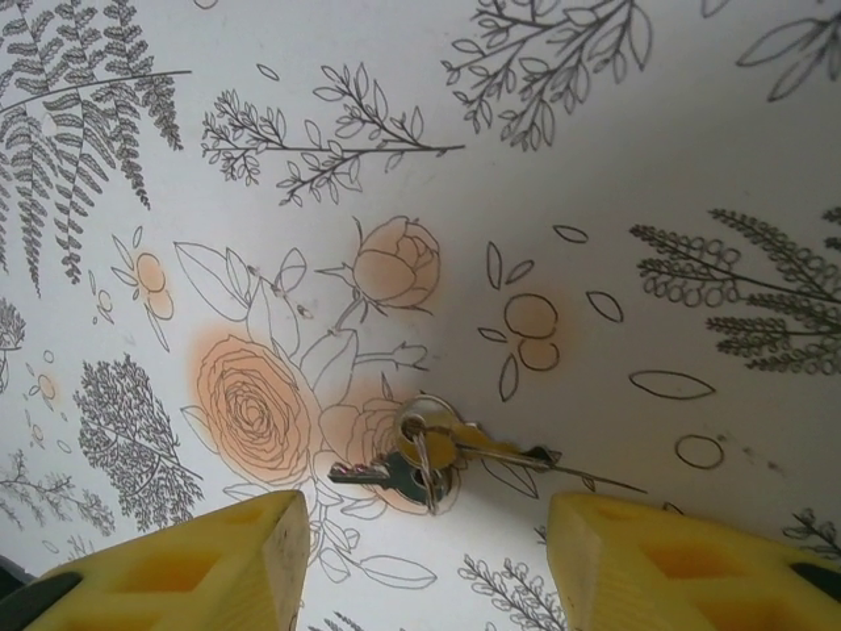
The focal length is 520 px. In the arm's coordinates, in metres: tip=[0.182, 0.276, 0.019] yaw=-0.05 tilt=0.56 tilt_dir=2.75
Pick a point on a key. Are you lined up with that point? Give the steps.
Key: at (389, 472)
Where the gripper would land: (451, 487)
Error right in the image ≈ -0.014 m
Error up in the image ≈ -0.001 m
Image right, in the arm's axes = (cos(yaw), sin(yaw)) = (cos(-0.05), sin(-0.05)) = (0.999, -0.050)
Image up, in the arm's axes = (-sin(yaw), cos(yaw)) = (0.050, 0.999)
Move = error right · image right + error up · image up = -0.014 · (0.999, -0.050) + (-0.001) · (0.050, 0.999) = (-0.014, 0.000) m
Target = tip + move = (0.182, 0.276) + (-0.014, 0.000) = (0.168, 0.276) m
Distance to move = √((-0.014)² + 0.000²) = 0.014 m
Lined up (within 0.02 m)? 0.014 < 0.02, so yes
